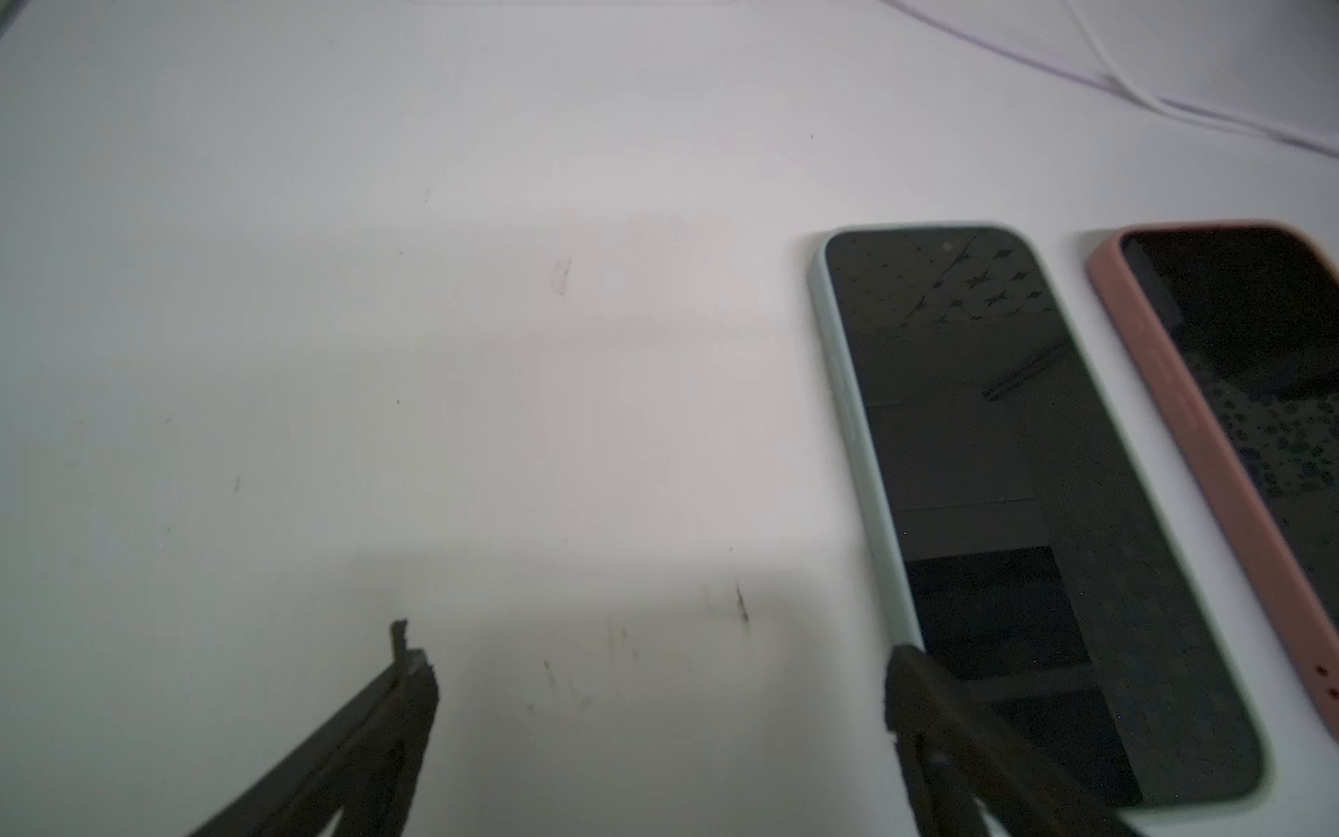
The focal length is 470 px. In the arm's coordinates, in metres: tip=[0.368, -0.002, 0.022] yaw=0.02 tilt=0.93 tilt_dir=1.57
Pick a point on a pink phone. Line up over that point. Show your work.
Pink phone: at (1215, 376)
Going straight down, the gripper lands at: (662, 674)
Gap right in the picture ≈ 0.163 m
Gap up in the picture ≈ 0.073 m
Picture right, in the arm's axes = (cos(yaw), sin(yaw)) = (cos(0.02), sin(0.02)) = (1.000, 0.020)
Picture up, in the arm's axes = (-sin(yaw), cos(yaw)) = (-0.020, 1.000)
Move = gap right · picture right + gap up · picture up = 0.163 · (1.000, 0.020) + 0.073 · (-0.020, 1.000) = (0.162, 0.076) m
Target = tip + move = (0.368, -0.002) + (0.162, 0.076) = (0.530, 0.074) m
Length of the move = √(0.162² + 0.076²) = 0.179 m
Already lined up (within 0.02 m)? 0.179 ≥ 0.02, so no
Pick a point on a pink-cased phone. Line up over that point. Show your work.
Pink-cased phone: at (1215, 463)
Going straight down, the gripper lands at: (662, 674)
Gap right in the picture ≈ 0.153 m
Gap up in the picture ≈ 0.048 m
Picture right, in the arm's axes = (cos(yaw), sin(yaw)) = (cos(0.02), sin(0.02)) = (1.000, 0.020)
Picture up, in the arm's axes = (-sin(yaw), cos(yaw)) = (-0.020, 1.000)
Move = gap right · picture right + gap up · picture up = 0.153 · (1.000, 0.020) + 0.048 · (-0.020, 1.000) = (0.152, 0.051) m
Target = tip + move = (0.368, -0.002) + (0.152, 0.051) = (0.520, 0.049) m
Length of the move = √(0.152² + 0.051²) = 0.160 m
Already lined up (within 0.02 m)? 0.160 ≥ 0.02, so no
